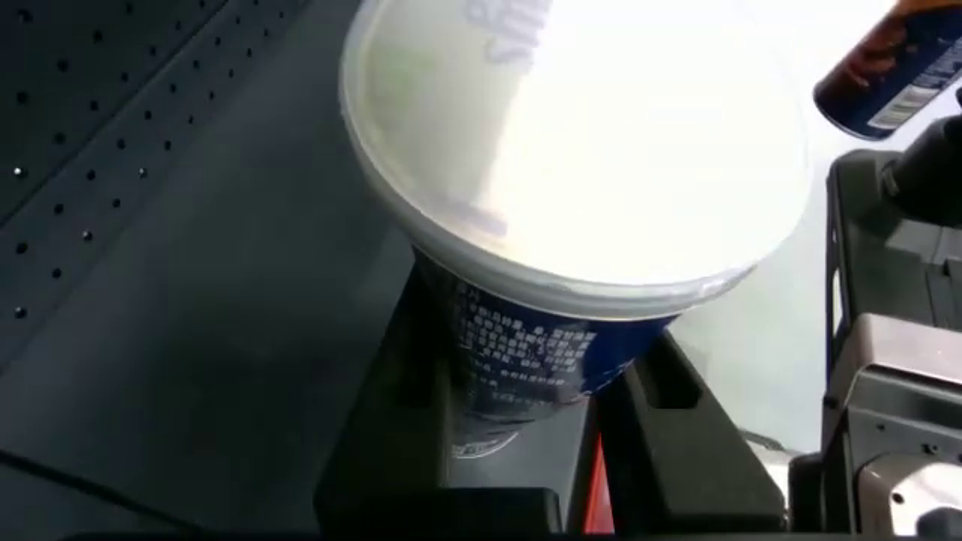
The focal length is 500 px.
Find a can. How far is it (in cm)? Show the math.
Location: (899, 66)
Opposite edges: (869, 35), (934, 98)
Size in the image = sqrt((934 - 869)^2 + (98 - 35)^2) = 91 px
Actual size: about 6.3 cm
Distance from the camera = focal length * actual size / size in the image = 500 * 6.3 / 91 = 34.6 cm
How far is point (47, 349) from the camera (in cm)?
24.8
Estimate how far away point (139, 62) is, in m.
0.281
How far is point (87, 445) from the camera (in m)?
0.225
